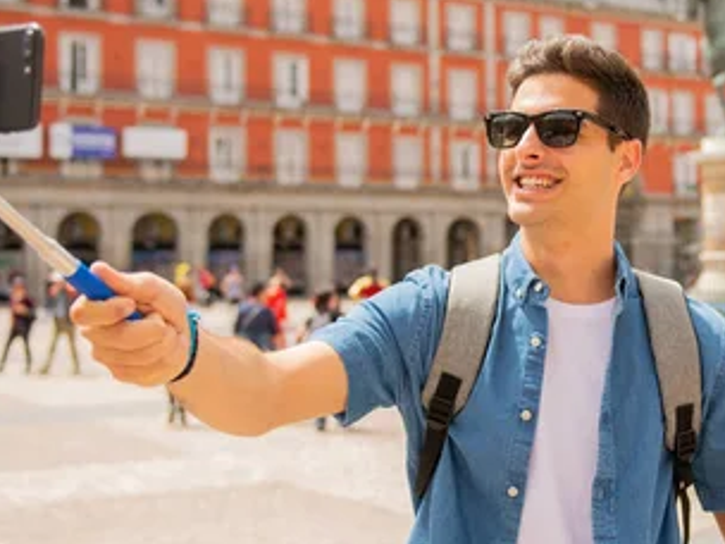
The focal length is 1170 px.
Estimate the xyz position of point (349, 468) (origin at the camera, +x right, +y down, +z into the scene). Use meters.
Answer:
(-0.09, 1.46, 8.75)

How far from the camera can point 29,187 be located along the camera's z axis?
133 feet

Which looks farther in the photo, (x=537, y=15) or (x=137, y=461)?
(x=537, y=15)

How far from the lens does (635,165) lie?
223 cm

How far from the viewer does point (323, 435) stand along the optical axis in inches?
421

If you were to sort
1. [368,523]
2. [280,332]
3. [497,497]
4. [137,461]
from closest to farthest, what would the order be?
[497,497] < [368,523] < [137,461] < [280,332]

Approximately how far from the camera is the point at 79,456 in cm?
946

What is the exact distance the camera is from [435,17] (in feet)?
158

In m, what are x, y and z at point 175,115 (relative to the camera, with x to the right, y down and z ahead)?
(-6.81, -5.75, 43.92)

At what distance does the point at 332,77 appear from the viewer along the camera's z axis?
46.7 m

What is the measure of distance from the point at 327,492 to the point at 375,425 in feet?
11.5

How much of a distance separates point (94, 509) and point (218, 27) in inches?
1528

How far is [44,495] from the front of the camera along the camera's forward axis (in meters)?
7.92

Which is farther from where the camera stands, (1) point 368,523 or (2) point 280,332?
(2) point 280,332

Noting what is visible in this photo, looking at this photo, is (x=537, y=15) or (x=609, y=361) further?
(x=537, y=15)

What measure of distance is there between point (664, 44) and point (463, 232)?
45.3ft

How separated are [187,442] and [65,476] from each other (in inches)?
67.1

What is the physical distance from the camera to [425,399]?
202cm

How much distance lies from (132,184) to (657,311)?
41.5 meters

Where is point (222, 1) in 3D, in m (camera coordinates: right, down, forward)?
(-5.22, -10.23, 44.88)

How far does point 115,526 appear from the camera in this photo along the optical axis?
22.7 ft

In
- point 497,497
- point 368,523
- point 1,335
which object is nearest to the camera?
point 497,497

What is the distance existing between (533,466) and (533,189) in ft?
1.58
